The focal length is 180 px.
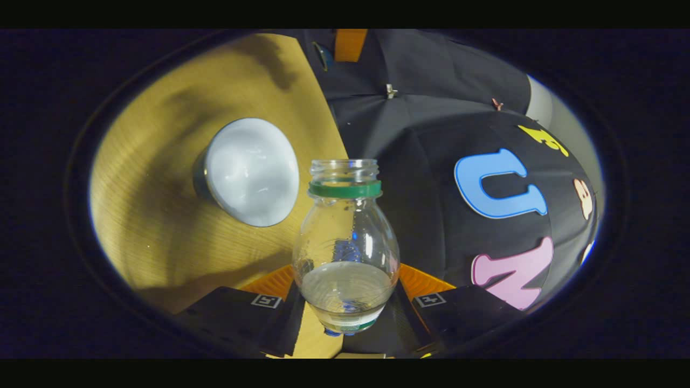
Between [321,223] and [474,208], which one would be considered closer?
[321,223]

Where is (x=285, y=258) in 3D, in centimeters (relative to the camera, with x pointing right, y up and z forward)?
(-6.8, -7.6, 17.3)

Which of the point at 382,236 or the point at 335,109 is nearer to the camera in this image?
the point at 382,236

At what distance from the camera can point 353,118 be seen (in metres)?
0.594

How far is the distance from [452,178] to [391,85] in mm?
445

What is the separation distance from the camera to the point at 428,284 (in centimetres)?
8.5

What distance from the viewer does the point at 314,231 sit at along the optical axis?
0.280 feet

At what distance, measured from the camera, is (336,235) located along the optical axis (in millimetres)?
82

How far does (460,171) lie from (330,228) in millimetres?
627

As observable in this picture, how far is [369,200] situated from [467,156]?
675 mm

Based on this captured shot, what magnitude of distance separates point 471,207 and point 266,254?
1.844 ft

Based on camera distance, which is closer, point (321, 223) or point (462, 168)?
point (321, 223)

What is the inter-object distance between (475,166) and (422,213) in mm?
303

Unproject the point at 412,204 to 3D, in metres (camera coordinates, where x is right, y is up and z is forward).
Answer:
(0.228, -0.024, 0.560)

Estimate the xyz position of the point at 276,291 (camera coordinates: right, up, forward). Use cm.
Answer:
(-4.1, -6.3, 8.1)

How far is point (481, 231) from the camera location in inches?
15.76

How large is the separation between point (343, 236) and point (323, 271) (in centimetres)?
2.4

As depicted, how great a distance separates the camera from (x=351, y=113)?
0.591 m

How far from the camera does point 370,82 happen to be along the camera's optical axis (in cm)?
51.7

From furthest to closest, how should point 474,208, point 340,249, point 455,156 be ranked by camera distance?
point 455,156
point 474,208
point 340,249

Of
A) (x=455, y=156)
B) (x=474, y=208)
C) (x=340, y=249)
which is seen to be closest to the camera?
(x=340, y=249)

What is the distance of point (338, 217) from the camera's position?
83 mm

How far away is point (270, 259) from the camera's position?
149 millimetres
